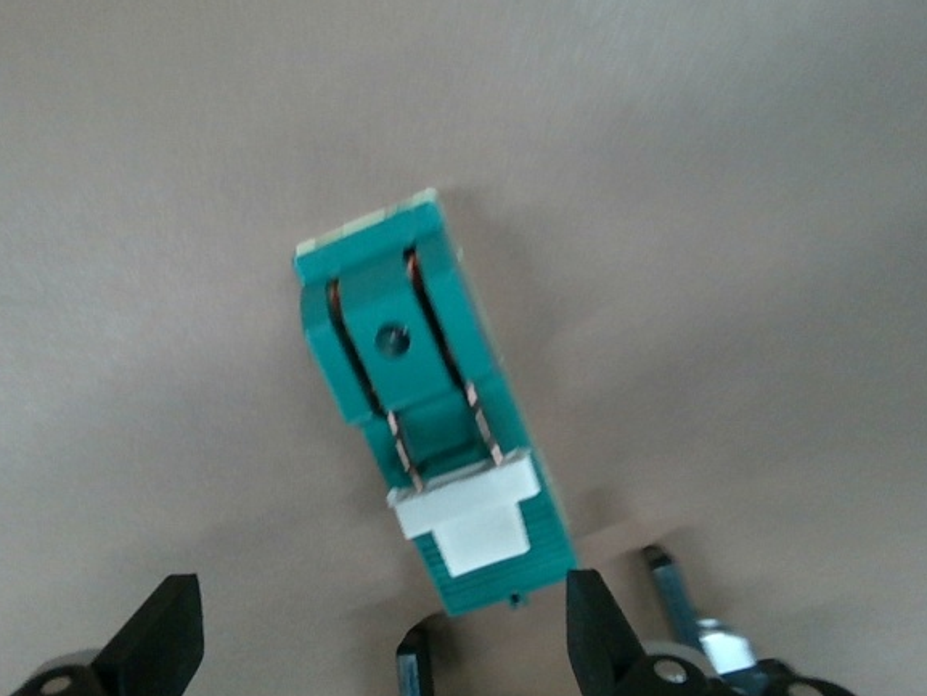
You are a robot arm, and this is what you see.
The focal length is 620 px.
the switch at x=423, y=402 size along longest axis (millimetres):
120
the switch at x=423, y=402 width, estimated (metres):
0.04
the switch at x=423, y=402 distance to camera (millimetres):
158
